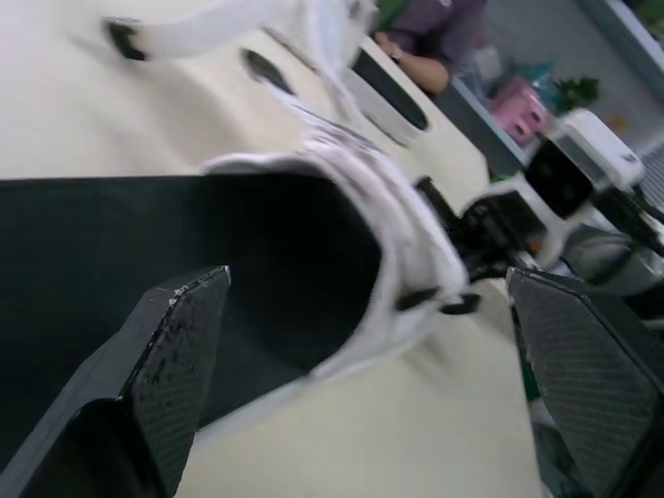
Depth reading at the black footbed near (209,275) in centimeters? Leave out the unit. 9.0
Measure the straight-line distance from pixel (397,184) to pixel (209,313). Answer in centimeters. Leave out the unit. 11.9
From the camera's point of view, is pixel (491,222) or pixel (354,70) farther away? pixel (354,70)
